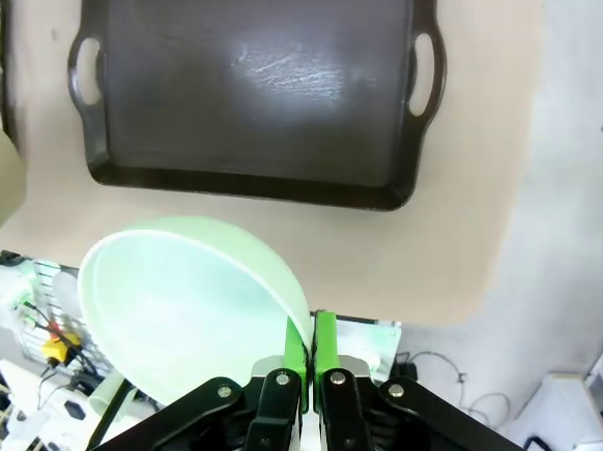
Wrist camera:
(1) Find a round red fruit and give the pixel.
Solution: I don't see a round red fruit.
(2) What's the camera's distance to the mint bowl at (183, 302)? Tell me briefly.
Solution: Depth: 17.5 cm.
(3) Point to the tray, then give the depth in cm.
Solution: (261, 78), 37.2 cm
